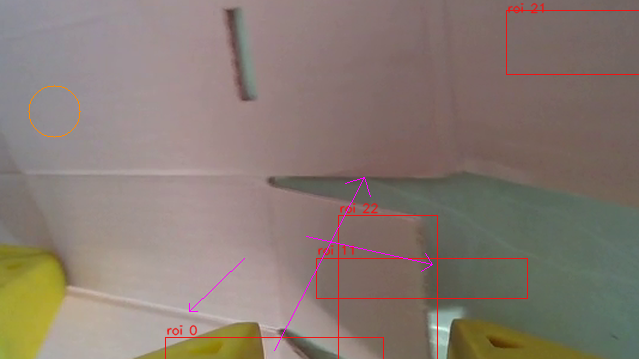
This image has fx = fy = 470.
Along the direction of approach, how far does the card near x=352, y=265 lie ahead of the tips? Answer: Something like 2 centimetres.
